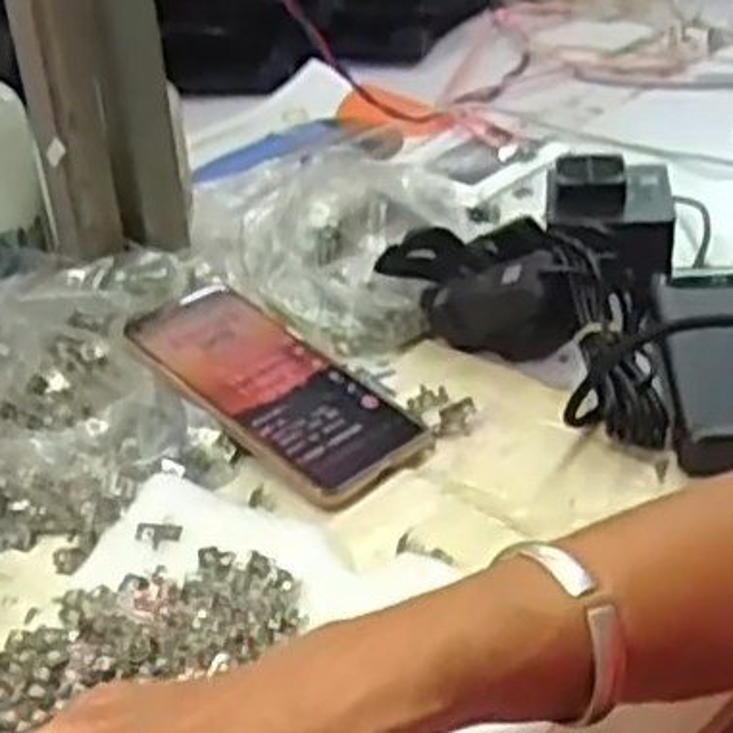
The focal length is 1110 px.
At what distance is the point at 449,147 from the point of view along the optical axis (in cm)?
84.9

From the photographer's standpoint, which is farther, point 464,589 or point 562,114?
point 562,114

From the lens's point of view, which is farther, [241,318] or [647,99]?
[647,99]

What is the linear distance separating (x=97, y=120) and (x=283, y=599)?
304 mm

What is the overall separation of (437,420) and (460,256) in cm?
11.0

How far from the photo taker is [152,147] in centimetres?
63.8

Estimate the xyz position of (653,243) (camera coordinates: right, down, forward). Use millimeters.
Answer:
(158, -68, 635)

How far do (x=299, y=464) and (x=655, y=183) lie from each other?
11.61 inches

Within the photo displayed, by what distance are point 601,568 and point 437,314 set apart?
0.940ft

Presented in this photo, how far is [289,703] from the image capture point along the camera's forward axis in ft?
0.952

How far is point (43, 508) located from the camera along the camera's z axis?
49.9cm

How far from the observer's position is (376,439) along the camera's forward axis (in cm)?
53.0

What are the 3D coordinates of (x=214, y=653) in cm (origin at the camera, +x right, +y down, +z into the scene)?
(-6.0, 11.2, 42.7)

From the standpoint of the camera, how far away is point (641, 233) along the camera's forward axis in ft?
2.088

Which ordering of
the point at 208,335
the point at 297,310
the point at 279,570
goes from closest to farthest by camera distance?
1. the point at 279,570
2. the point at 208,335
3. the point at 297,310

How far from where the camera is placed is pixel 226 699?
294mm

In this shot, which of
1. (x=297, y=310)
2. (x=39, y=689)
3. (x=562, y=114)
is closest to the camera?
(x=39, y=689)

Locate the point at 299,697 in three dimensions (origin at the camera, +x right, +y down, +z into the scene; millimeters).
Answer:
(-18, 88, 291)

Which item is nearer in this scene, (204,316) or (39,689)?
(39,689)

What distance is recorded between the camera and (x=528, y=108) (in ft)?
2.897

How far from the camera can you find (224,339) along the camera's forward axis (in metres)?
0.574

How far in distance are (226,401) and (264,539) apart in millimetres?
94

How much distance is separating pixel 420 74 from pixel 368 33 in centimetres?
8.1
